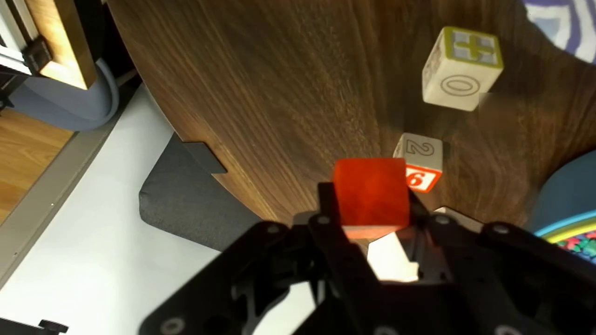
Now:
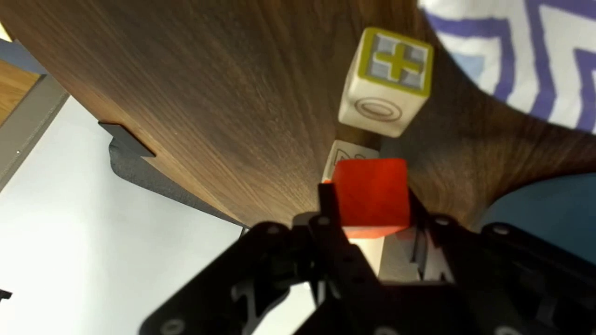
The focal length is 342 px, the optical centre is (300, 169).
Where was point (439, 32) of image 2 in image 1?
[527, 4]
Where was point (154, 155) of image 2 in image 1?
[226, 171]
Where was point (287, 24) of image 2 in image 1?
[378, 31]
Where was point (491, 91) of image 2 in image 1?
[563, 46]
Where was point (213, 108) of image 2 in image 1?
[295, 115]
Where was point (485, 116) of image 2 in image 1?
[538, 94]
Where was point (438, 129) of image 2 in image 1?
[496, 111]
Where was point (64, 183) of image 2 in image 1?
[96, 232]
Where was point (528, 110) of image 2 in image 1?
[590, 60]
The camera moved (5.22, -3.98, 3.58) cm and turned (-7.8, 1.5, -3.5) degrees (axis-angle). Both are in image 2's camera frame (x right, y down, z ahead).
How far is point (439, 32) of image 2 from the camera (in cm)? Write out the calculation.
Match in image 1: (527, 4)
Lens distortion: small
With the camera's turn undone = (527, 4) rotated by (7.8, -1.5, 3.5) degrees = (543, -39)
Disparity in x = 543 - 439 = 104 px
Pixels from centre = 543 - 300 = 243 px
Depth = (focal length * move right - pixels from centre * move ahead) / disparity = (342 * 5.22 - 243 * 3.58) / 104 = (1785.24 - 869.94) / 104 = 915.3 / 104 = 8.8 cm
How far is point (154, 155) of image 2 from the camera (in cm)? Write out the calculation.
Match in image 1: (226, 171)
Lens distortion: small
With the camera's turn undone = (226, 171) rotated by (7.8, -1.5, 3.5) degrees = (217, 119)
Disparity in x = 217 - 154 = 63 px
Pixels from centre = 217 - 300 = -83 px
Depth = (focal length * move right - pixels from centre * move ahead) / disparity = (342 * 5.22 - (-83) * 3.58) / 63 = (1785.24 - (-297.14)) / 63 = 2082.38 / 63 = 33.1 cm
